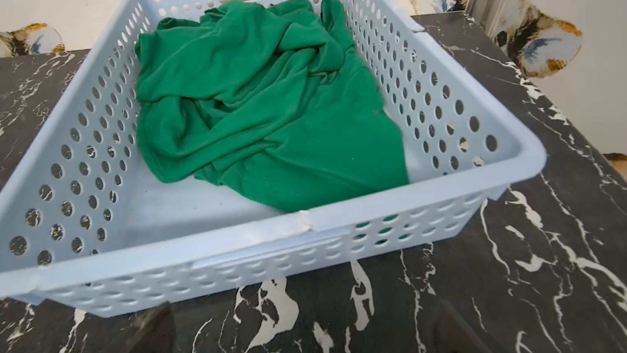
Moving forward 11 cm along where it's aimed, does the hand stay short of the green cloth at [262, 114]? Yes
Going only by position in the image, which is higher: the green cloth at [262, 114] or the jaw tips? The green cloth at [262, 114] is higher in the image.
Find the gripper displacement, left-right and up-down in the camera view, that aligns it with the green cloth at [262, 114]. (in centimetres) 4.0 cm to the left and 1.2 cm up, then it's aligned.
